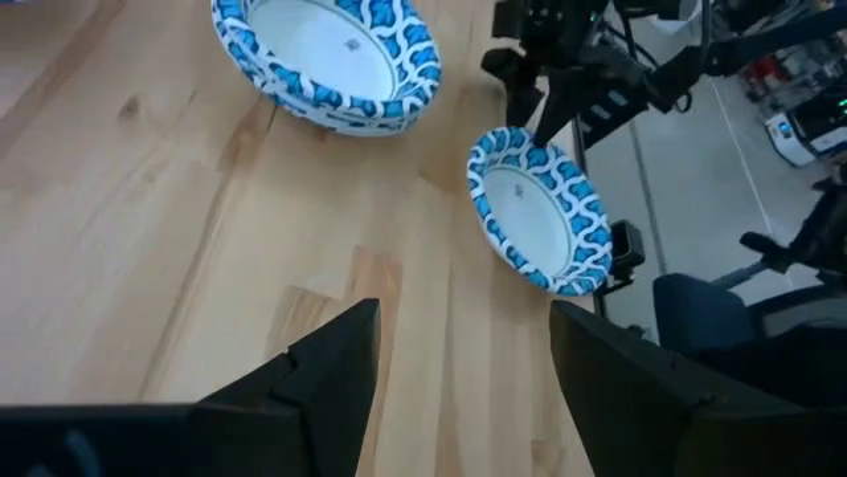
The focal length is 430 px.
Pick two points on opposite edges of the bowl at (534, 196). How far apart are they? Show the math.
Actual span ≈ 20.2 cm
Edge pixels: (481, 139), (599, 287)
Apparent span = sqrt((599 - 481)^2 + (287 - 139)^2) = 189 px
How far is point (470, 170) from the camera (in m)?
0.422
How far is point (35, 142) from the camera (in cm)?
25.7
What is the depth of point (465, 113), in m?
0.490
